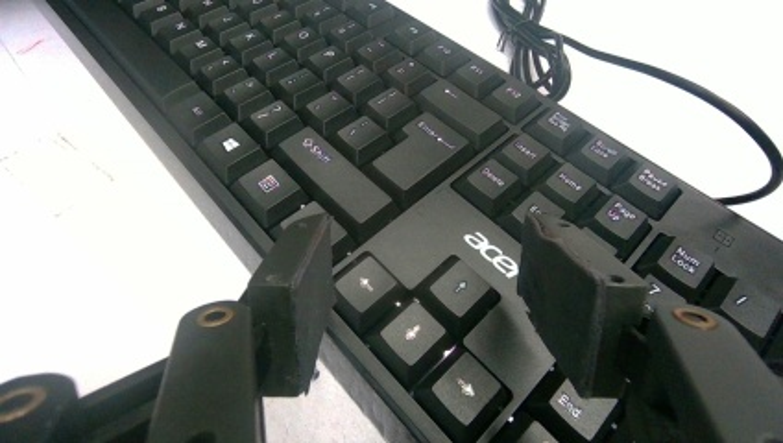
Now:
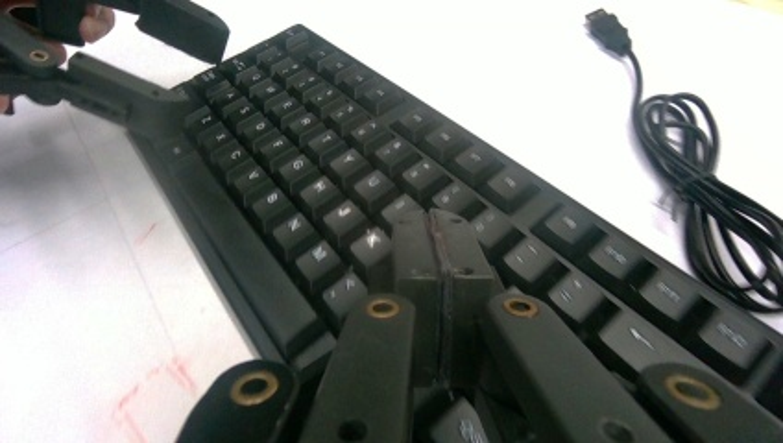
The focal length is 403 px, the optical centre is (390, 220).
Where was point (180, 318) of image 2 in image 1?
[65, 106]
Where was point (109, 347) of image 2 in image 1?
out of view
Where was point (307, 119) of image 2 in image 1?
out of view
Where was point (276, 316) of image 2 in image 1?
[155, 83]
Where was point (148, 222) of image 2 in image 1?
[33, 38]
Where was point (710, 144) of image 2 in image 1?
[538, 4]
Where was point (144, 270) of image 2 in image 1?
[28, 72]
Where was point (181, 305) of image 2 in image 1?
[67, 97]
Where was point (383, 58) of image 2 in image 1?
out of view
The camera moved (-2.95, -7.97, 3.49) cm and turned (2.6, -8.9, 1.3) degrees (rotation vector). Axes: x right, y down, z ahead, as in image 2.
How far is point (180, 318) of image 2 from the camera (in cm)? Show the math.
Match in image 1: (65, 106)
Lens distortion: small
With the camera's turn undone = (65, 106) rotated by (-2.6, 8.9, -1.3) degrees = (158, 142)
Parallax in y = 142 − 318 = -176 px
Pixels from centre = 142 − 220 = -78 px
Depth = (focal length × move down − pixels from centre × move ahead) ÷ parallax = (403 × (-7.97) − (-78) × 3.49) ÷ (-176) = (-3211.91 − (-272.22)) ÷ (-176) = -2939.69 ÷ (-176) = 16.7 cm
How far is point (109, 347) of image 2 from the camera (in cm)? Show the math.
Match in image 1: out of view, so can't triangulate
Depth ≈ 16.0 cm
